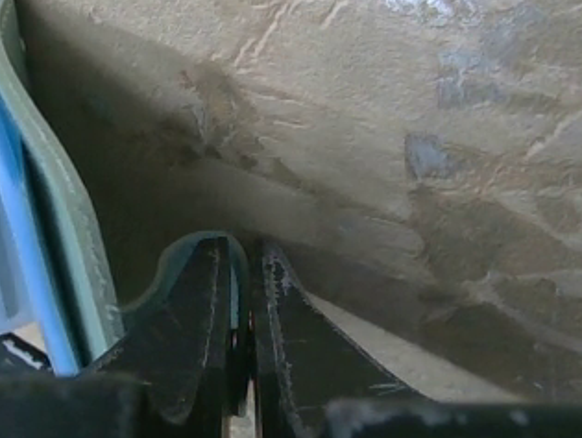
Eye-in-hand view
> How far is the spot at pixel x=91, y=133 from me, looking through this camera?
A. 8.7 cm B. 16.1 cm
B
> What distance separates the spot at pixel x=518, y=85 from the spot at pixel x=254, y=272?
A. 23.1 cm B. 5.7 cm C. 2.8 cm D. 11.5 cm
B
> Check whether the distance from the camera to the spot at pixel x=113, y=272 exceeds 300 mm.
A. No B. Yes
A
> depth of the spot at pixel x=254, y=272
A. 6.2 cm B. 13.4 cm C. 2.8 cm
B
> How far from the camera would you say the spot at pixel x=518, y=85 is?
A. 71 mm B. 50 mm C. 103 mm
C
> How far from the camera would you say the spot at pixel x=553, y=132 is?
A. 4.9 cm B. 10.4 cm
B
